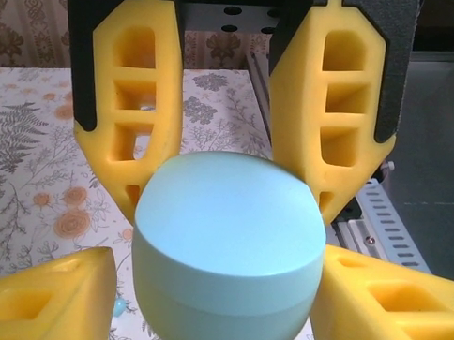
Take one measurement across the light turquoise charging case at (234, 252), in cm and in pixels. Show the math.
Physical size ≈ 3.6 cm
Edge pixels: (132, 252), (323, 252)
Size in pixels = 323 − 132 = 191 px
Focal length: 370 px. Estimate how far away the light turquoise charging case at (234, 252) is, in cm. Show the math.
Depth = focal length × physical size ÷ size in pixels = 370 × 3.6 ÷ 191 = 7.0 cm
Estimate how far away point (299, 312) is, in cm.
6.7
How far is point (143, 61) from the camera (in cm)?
10.3
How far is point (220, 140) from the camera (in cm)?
53.5
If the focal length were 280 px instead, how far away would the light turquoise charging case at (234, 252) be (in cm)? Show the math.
Depth = focal length × physical size ÷ size in pixels = 280 × 3.6 ÷ 191 = 5.3 cm
